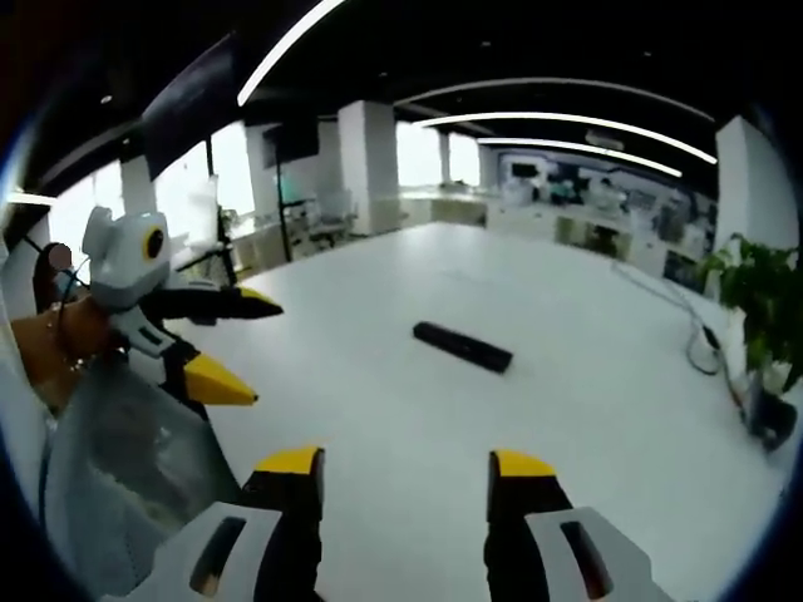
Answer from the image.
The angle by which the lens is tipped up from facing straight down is 64°.
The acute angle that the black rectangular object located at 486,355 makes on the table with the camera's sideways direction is 39°.
